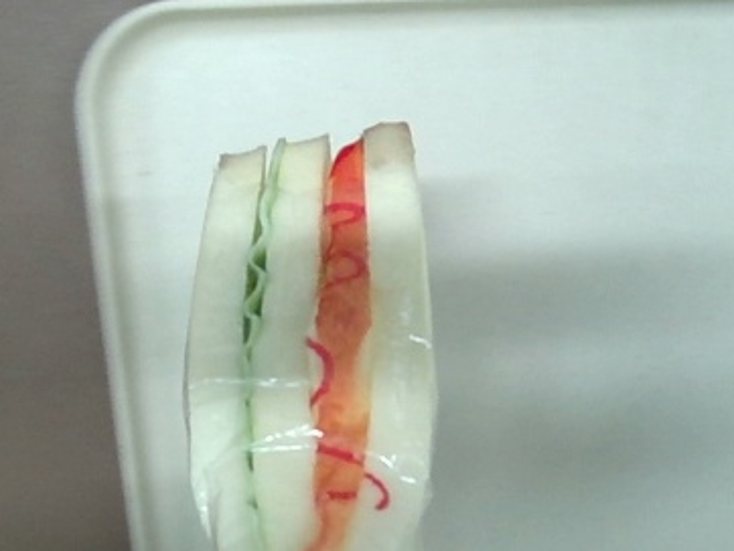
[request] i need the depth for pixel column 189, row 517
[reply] Looks like 11.3 inches.
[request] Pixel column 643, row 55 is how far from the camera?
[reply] 10.5 inches from the camera.
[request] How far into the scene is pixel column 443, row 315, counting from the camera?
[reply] Maybe 10.9 inches.
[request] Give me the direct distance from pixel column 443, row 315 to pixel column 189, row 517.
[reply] It's about 4.8 inches.
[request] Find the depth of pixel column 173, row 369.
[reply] Estimated at 10.9 inches.
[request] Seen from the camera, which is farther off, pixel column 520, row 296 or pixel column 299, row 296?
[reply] Pixel column 520, row 296 lies farther out.
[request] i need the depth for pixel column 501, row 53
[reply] 10.4 inches, roughly.
